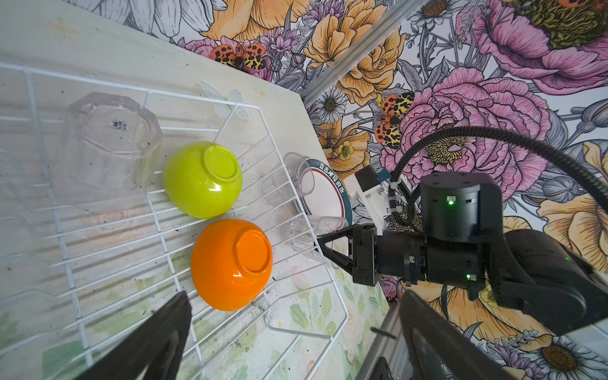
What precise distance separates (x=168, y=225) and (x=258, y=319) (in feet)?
0.60

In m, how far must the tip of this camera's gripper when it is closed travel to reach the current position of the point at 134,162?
0.20

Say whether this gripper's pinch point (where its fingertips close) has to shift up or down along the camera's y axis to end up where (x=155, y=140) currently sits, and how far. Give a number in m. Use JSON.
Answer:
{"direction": "up", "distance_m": 0.091}

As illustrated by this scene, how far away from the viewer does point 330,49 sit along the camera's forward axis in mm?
656

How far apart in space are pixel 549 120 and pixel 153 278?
78.2 centimetres

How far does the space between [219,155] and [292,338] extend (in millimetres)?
304

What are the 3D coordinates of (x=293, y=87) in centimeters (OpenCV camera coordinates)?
(-1.1, -31.5, 75.4)

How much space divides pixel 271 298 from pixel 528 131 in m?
0.65

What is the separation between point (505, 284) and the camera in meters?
0.20

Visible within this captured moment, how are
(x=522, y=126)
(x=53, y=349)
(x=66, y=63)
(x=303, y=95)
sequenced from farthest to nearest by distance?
(x=303, y=95), (x=522, y=126), (x=66, y=63), (x=53, y=349)

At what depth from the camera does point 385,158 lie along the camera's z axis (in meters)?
0.67

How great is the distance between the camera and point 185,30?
0.44 meters

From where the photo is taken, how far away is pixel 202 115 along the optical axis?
41.0cm

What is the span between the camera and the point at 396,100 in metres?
0.64

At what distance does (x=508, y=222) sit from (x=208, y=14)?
0.80 meters

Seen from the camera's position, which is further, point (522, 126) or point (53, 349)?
point (522, 126)

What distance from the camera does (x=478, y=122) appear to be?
53.0 centimetres

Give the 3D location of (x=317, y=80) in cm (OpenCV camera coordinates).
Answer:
(7.5, -34.1, 75.8)

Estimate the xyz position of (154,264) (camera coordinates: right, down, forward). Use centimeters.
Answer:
(-17.5, 9.4, 26.4)

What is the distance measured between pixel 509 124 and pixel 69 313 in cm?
80.9

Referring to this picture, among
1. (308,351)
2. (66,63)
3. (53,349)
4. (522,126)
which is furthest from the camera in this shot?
(522,126)

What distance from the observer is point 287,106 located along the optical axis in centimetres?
66.1

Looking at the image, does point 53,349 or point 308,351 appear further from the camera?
point 308,351

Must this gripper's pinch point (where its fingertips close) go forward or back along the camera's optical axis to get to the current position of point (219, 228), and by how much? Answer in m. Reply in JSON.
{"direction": "forward", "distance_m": 0.188}

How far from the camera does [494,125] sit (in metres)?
0.51

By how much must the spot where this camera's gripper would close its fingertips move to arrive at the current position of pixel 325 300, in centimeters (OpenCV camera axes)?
(6.3, 18.0, 35.5)

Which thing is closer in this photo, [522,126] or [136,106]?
[136,106]
